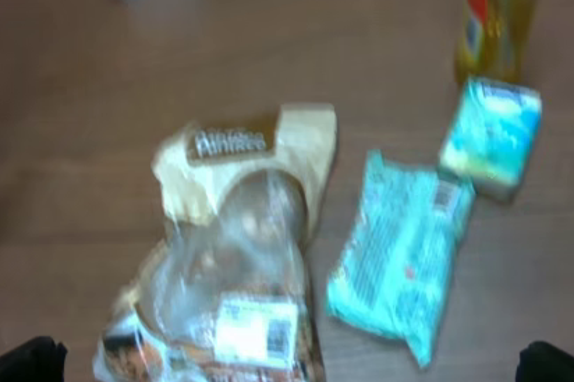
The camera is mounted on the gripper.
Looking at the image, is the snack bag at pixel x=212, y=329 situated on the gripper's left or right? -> left
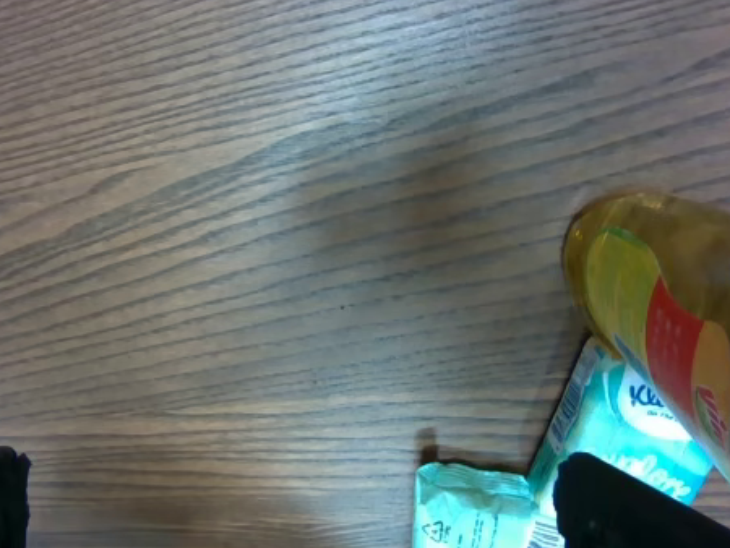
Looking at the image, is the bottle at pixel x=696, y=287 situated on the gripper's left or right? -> right
